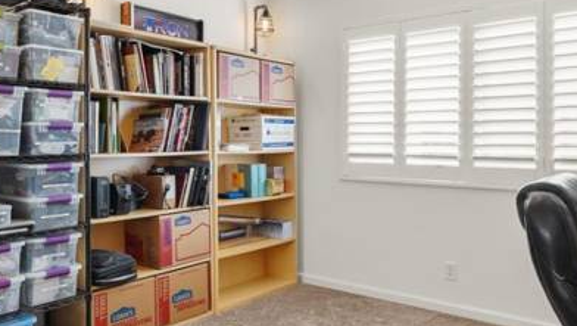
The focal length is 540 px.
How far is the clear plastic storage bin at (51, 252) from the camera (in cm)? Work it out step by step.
Edges: (22, 256), (80, 247)
True span ~ 27.6 cm
Span in pixels = sqrt((80 - 22)**2 + (256 - 247)**2) = 59 px
Depth = focal length * true span / span in pixels = 540 * 27.6 / 59 = 252.6 cm
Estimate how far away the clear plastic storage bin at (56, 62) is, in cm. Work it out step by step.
Edges: (20, 62), (83, 68)
True span ~ 29.3 cm
Span in pixels = sqrt((83 - 20)**2 + (68 - 62)**2) = 63 px
Depth = focal length * true span / span in pixels = 540 * 29.3 / 63 = 251.1 cm
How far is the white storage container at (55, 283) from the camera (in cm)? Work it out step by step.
Edges: (22, 293), (79, 278)
True span ~ 27.9 cm
Span in pixels = sqrt((79 - 22)**2 + (293 - 278)**2) = 59 px
Depth = focal length * true span / span in pixels = 540 * 27.9 / 59 = 255.4 cm
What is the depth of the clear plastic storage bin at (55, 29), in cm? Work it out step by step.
Edges: (19, 27), (83, 33)
True span ~ 30.0 cm
Span in pixels = sqrt((83 - 19)**2 + (33 - 27)**2) = 64 px
Depth = focal length * true span / span in pixels = 540 * 30.0 / 64 = 253.1 cm
